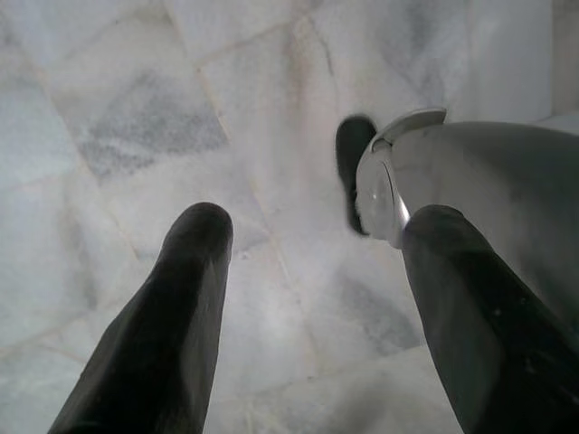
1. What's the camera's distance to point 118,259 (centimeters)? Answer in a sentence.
The camera sees point 118,259 at a depth of 63.2 cm.
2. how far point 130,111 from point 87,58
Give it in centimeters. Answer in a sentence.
The direct distance between point 130,111 and point 87,58 works out to 10.5 cm.
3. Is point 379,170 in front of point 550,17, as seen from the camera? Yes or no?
yes
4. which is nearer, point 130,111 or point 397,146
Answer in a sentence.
Comparing point 130,111 with point 397,146, the nearer to the camera is point 397,146.
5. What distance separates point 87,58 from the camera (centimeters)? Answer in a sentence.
The range from the camera to point 87,58 is 57.0 cm.
